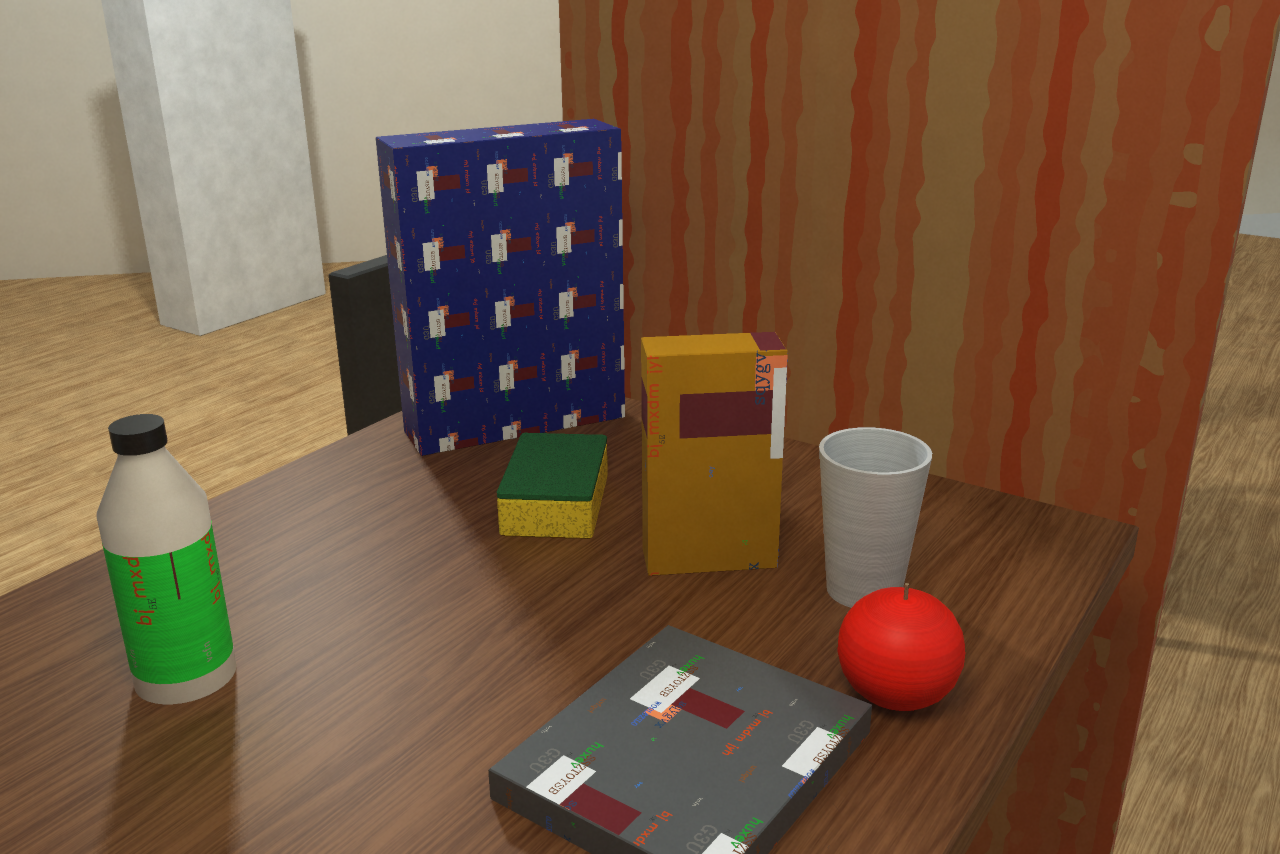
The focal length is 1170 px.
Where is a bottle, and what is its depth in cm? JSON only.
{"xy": [163, 568], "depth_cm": 68.2}
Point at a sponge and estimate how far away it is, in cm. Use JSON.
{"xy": [553, 486], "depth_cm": 89.9}
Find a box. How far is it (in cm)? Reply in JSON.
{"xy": [682, 753], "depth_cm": 64.0}
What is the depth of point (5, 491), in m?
2.605
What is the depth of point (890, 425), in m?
1.165
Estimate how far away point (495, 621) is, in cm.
79.9
